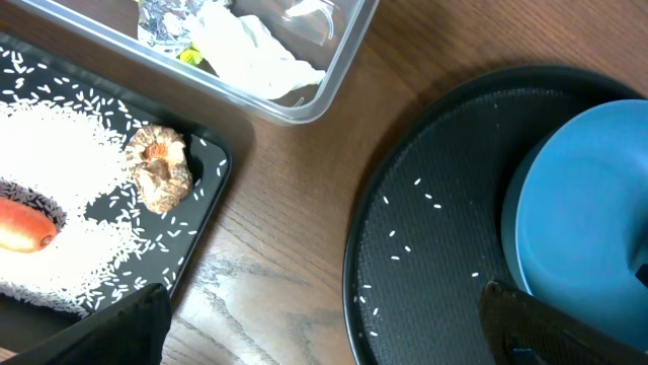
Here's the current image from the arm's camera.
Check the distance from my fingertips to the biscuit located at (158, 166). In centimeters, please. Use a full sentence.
The distance separating the biscuit located at (158, 166) from the fingertips is 19.5 cm.
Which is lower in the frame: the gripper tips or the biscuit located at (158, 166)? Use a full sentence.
The gripper tips are lower in the frame.
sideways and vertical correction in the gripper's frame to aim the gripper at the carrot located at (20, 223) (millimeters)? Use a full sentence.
The alignment correction needed for the carrot located at (20, 223) in the end effector's frame is 215 mm left and 55 mm down.
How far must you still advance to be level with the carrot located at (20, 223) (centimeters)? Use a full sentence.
The along-axis distance from the fingertips to the carrot located at (20, 223) works out to 12.1 cm.
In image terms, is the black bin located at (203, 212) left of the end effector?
yep
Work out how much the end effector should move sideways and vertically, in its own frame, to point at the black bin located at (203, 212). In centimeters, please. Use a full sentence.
The alignment correction needed for the black bin located at (203, 212) in the end effector's frame is 9.8 cm left and 6.5 cm down.
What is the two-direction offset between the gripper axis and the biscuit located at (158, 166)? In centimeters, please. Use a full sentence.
The alignment correction needed for the biscuit located at (158, 166) in the gripper frame is 12.3 cm left and 2.3 cm down.
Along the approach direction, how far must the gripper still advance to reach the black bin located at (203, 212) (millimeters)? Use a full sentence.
Moving straight along its axis, the tool tip reaches the level of the black bin located at (203, 212) after 154 mm.
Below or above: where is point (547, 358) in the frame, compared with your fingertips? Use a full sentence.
Point (547, 358) appears below the fingertips in the frame.
